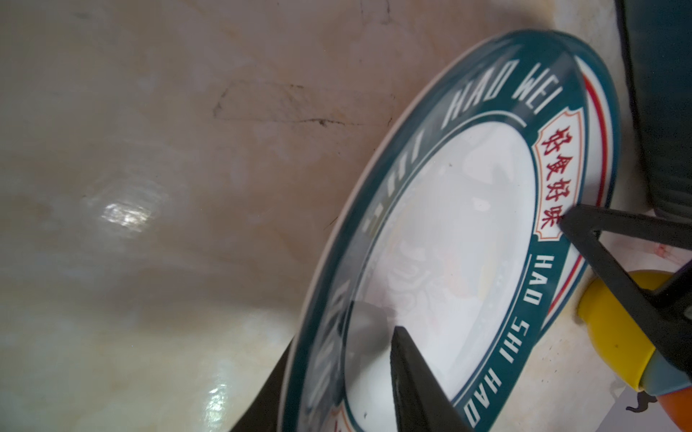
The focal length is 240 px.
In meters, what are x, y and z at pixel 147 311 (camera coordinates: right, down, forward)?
(-0.074, 0.036, 0.089)

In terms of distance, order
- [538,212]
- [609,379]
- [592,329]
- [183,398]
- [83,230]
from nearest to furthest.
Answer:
[83,230] < [183,398] < [538,212] < [592,329] < [609,379]

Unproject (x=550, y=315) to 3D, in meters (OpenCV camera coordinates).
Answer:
(0.145, 0.073, 0.173)

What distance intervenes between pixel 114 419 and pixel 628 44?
1.062ft

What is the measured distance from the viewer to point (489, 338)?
0.510 ft

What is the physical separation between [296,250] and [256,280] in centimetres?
2.0

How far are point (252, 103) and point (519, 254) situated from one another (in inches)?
6.58

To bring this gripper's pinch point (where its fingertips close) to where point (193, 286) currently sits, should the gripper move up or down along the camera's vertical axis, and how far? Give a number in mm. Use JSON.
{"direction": "up", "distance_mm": 22}

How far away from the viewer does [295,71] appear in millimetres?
85

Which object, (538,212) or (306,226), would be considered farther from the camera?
(538,212)

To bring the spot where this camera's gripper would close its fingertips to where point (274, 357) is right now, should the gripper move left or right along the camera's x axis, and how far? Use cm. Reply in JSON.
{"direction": "left", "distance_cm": 3.5}

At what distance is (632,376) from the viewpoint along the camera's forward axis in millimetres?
213

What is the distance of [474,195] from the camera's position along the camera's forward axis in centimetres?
11.3

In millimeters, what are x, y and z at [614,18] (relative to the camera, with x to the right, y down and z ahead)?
(162, -106, 146)

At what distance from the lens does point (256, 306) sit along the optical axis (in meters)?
0.11

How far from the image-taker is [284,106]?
86 mm

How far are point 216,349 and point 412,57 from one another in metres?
0.14

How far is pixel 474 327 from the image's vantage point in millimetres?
150

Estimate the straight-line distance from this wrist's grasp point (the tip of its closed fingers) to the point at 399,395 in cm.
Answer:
2.4

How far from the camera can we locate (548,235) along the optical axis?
0.501 feet

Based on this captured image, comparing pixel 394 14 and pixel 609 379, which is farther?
pixel 609 379

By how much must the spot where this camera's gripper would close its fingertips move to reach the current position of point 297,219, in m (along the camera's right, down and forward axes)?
(-0.021, -0.046, 0.007)

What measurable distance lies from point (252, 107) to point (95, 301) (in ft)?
0.27

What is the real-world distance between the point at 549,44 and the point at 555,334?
0.30 meters

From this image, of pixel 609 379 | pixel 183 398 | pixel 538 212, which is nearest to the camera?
pixel 183 398

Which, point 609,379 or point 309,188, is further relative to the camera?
point 609,379

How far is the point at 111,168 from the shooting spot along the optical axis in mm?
73
